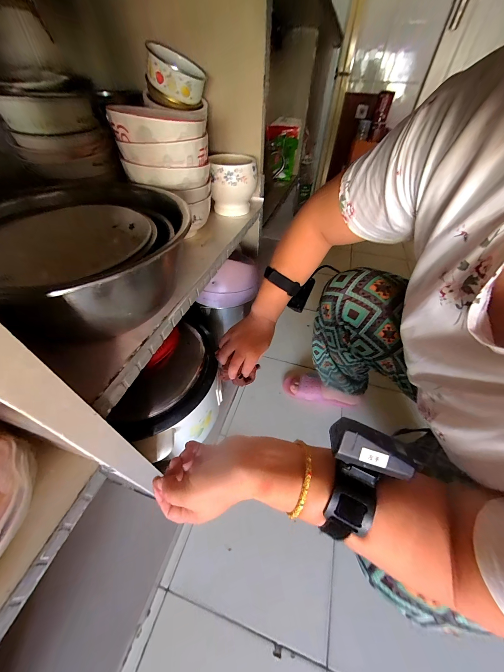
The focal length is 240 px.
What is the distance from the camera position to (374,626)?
0.425 m

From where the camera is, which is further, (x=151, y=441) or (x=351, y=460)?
(x=151, y=441)

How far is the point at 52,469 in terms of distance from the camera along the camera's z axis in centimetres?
25.3

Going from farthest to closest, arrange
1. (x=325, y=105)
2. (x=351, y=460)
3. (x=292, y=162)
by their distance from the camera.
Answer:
(x=325, y=105), (x=292, y=162), (x=351, y=460)

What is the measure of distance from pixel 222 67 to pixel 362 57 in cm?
178.4

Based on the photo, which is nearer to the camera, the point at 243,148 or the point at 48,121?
the point at 48,121

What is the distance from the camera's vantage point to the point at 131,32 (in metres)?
0.495

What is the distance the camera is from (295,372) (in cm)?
75.0

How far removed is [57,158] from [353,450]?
20.67 inches

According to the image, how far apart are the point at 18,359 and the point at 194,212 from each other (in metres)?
0.343

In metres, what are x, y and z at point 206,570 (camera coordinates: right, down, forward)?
(-0.091, 0.470, 0.472)

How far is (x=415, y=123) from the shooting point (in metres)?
0.202

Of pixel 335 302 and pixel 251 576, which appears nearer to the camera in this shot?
pixel 335 302

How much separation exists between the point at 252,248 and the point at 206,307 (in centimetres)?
25.0

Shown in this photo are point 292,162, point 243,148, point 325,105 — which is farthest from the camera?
point 325,105

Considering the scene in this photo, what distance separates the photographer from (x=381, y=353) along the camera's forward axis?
0.397 m

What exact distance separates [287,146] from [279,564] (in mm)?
1302

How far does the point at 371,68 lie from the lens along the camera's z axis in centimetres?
160.4

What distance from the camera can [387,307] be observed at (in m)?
0.362

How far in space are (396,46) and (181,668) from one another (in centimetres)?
296.6

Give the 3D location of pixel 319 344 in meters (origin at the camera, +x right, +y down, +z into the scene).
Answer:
(0.149, 0.020, 0.520)

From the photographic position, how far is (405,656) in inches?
15.75

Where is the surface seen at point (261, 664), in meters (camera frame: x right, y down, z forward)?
(0.017, 0.599, 0.429)
